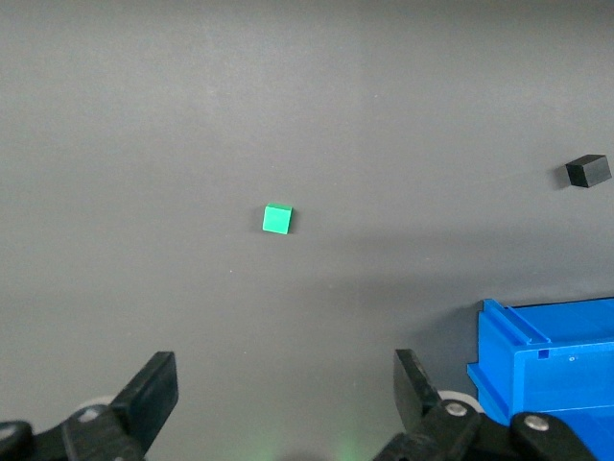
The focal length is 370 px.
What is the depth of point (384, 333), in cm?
61.5
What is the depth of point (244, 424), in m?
0.657
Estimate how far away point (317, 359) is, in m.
0.626
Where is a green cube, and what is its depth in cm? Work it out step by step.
Position in the image: (278, 213)
Endpoints: (274, 231), (279, 204)
Size in the image = sqrt((279 - 274)^2 + (231 - 204)^2) = 27 px
Actual size: about 4.1 cm
Depth = focal length * actual size / size in the image = 370 * 4.1 / 27 = 56.2 cm
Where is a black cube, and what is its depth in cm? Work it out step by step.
Position in the image: (589, 170)
Endpoints: (584, 157), (593, 185)
Size in the image = sqrt((593 - 584)^2 + (185 - 157)^2) = 29 px
Actual size: about 4.3 cm
Depth = focal length * actual size / size in the image = 370 * 4.3 / 29 = 54.9 cm
